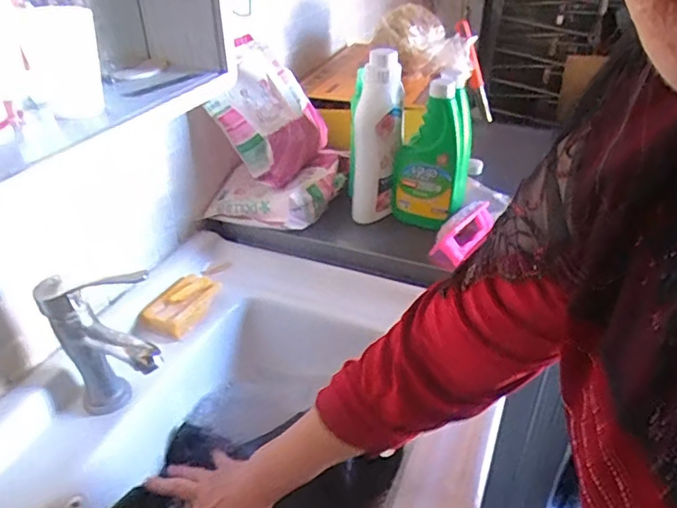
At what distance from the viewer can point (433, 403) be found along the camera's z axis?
1.448 ft

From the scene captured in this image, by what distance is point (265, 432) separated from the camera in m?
0.693

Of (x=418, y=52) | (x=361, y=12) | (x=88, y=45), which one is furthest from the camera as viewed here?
(x=361, y=12)

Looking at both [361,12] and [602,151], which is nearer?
[602,151]

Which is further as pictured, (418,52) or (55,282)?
(418,52)

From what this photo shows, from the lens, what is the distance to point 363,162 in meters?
0.797

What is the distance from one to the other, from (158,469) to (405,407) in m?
0.350

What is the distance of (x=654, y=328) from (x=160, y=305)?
0.604 m

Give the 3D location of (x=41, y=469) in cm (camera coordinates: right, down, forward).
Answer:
(-29.0, 21.0, 52.9)

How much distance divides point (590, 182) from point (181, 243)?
655 millimetres

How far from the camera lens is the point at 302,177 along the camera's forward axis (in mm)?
848

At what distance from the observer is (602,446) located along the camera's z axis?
258mm

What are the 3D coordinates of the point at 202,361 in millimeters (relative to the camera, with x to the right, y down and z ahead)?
(-180, 142, 717)

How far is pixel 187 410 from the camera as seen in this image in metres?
0.688

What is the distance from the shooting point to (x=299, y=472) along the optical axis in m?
0.531

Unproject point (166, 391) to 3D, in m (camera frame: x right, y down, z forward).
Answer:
(-0.211, 0.170, 0.668)

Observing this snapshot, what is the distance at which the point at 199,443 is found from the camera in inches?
26.25

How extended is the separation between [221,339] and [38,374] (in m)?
0.225

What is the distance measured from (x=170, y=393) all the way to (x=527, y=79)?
225.7cm

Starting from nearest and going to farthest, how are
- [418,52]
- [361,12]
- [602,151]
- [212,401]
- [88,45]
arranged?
1. [602,151]
2. [88,45]
3. [212,401]
4. [418,52]
5. [361,12]

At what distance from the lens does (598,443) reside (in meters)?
0.261

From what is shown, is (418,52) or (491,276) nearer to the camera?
(491,276)

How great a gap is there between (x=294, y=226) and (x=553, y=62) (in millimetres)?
2089
